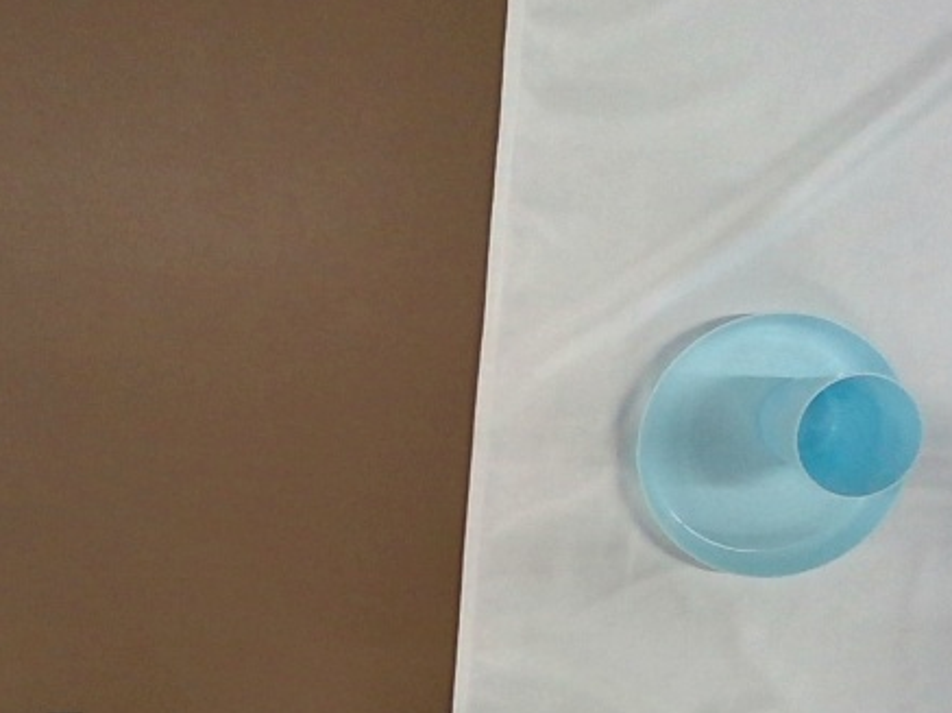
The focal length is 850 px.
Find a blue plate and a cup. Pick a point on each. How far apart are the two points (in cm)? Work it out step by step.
Blue plate: at (752, 515), depth ~ 59.6 cm
Cup: at (848, 432), depth ~ 54.2 cm
Offset across the image ~ 7.0 cm
Depth offset = 59.6 - 54.2 = 5.4 cm
Straight-line distance = sqrt(offset across the image**2 + depth offset**2) = sqrt(7.0**2 + 5.4**2) = 8.8 cm
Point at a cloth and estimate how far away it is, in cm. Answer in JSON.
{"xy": [813, 116], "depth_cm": 55.3}
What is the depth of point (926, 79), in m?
0.545
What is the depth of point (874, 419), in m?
0.526
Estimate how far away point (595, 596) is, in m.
0.618
